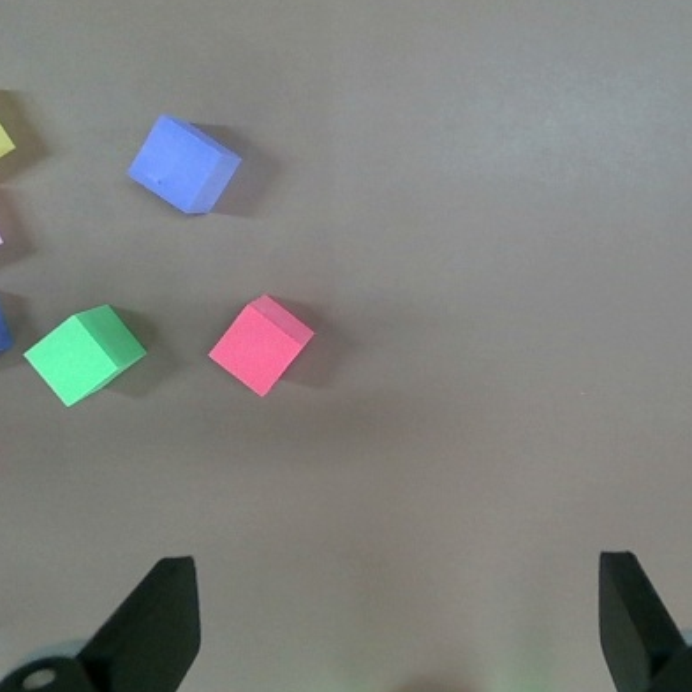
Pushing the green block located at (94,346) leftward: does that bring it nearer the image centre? no
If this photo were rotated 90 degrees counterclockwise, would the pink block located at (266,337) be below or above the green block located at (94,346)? above
